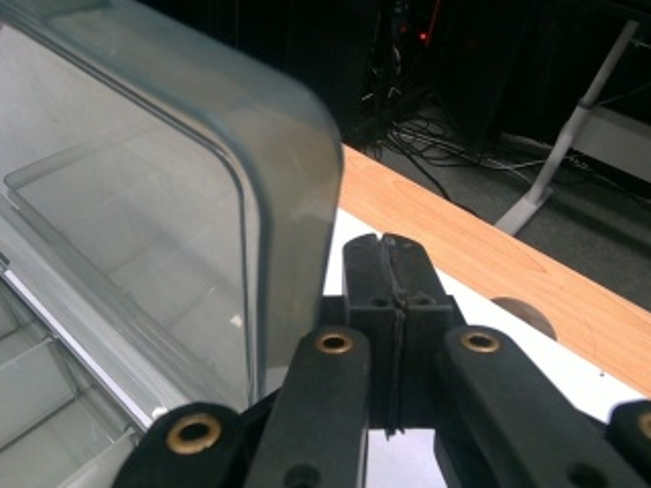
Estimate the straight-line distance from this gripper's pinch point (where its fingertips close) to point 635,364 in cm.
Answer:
24.7

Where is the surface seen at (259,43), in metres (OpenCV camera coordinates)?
(-0.207, -0.634, 1.402)

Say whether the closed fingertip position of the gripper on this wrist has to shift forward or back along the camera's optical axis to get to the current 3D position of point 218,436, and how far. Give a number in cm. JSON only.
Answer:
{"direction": "back", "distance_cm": 5.8}

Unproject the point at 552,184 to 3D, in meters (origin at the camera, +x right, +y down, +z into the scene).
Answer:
(0.869, -0.230, 1.657)

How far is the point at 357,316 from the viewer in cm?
7.8

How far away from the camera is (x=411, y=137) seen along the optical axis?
1770 millimetres

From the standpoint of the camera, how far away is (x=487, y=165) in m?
1.690

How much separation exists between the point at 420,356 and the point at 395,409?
10 millimetres

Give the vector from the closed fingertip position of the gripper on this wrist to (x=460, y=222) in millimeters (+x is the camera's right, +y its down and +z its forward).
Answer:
(94, -23, 234)

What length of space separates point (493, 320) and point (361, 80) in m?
1.300

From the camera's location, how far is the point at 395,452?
0.190 meters

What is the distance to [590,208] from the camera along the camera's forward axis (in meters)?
1.576

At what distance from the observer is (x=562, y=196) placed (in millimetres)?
1608

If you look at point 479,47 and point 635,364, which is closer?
point 635,364

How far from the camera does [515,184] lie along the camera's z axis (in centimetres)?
163.2

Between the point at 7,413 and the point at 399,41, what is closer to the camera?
the point at 7,413

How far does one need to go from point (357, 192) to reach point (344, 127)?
4.042ft

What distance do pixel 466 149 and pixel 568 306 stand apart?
144.6 cm

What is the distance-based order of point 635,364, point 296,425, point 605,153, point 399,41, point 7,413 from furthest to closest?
point 399,41, point 605,153, point 635,364, point 7,413, point 296,425

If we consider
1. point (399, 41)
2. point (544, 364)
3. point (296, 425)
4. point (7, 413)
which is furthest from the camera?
point (399, 41)

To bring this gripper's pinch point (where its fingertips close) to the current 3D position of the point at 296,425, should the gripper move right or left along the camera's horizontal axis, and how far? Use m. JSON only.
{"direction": "left", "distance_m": 0.016}

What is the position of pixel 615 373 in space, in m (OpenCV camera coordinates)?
(0.175, 0.078, 0.259)

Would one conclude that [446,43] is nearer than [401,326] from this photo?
No

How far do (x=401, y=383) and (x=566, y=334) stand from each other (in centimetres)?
24.7

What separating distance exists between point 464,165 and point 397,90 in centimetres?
39.2

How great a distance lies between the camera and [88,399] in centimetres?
18.7

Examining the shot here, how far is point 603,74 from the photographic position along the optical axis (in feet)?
3.885
